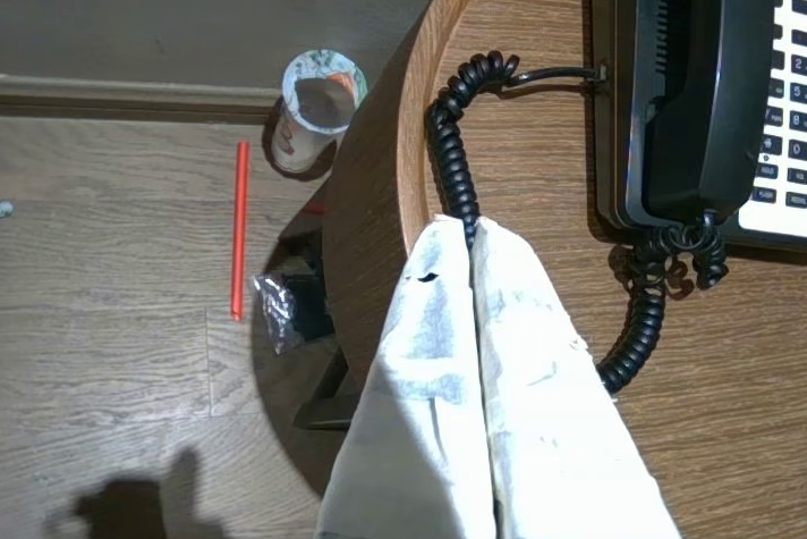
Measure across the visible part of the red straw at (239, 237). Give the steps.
Real size: about 23.1 cm
Edge pixels: (236, 320), (243, 141)
Apparent size = sqrt((243 - 236)^2 + (320 - 141)^2) = 179 px
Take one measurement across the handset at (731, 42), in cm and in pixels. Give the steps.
Real size: about 4.5 cm
Edge pixels: (668, 40), (770, 44)
Apparent size = sqrt((770 - 668)^2 + (44 - 40)^2) = 102 px
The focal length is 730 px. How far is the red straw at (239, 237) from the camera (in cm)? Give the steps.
Distance from the camera = focal length * real size / apparent size = 730 * 23.1 / 179 = 94.2 cm
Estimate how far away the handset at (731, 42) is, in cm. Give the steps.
Distance from the camera = focal length * real size / apparent size = 730 * 4.5 / 102 = 32.2 cm
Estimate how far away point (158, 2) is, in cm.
67.4
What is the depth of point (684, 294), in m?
0.388
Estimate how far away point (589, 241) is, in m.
0.374
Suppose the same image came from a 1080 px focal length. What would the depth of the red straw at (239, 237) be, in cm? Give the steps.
Distance from the camera = focal length * real size / apparent size = 1080 * 23.1 / 179 = 139.4 cm
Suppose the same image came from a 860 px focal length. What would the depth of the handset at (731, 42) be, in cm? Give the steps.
Distance from the camera = focal length * real size / apparent size = 860 * 4.5 / 102 = 37.9 cm
